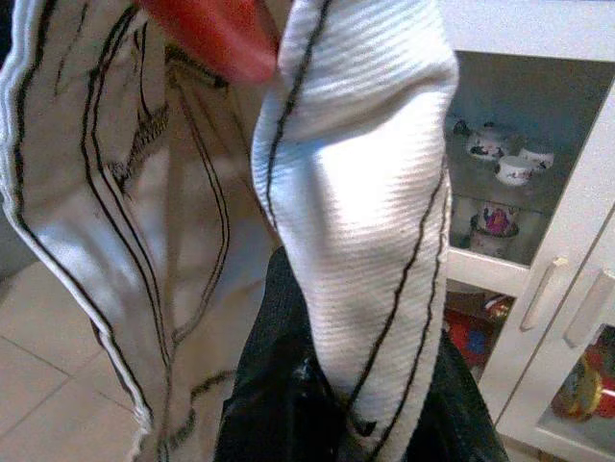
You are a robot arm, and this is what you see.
- What's the camera depth reading for the spot at (485, 229)?
- Relative to the camera, the spot at (485, 229) sits at a depth of 74.0 cm.
- What's the camera depth reading for the spot at (587, 311)?
- Relative to the camera, the spot at (587, 311) sits at a depth of 59.2 cm.
- What's the camera depth reading for the spot at (79, 385)?
- Relative to the camera, the spot at (79, 385) sits at a depth of 96.7 cm.
